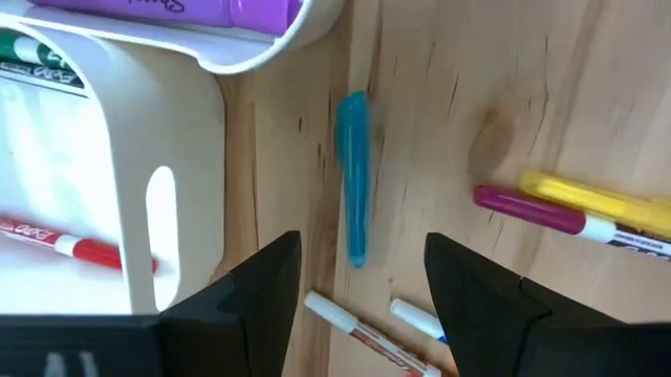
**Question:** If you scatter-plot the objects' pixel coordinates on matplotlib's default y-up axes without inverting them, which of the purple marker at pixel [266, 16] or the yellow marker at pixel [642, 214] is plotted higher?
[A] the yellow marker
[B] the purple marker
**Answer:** [A]

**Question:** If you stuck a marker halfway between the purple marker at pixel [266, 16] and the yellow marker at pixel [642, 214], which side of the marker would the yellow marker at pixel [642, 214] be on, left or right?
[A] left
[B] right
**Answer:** [B]

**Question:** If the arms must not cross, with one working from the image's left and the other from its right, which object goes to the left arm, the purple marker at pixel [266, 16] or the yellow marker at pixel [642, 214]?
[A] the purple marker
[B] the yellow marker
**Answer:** [A]

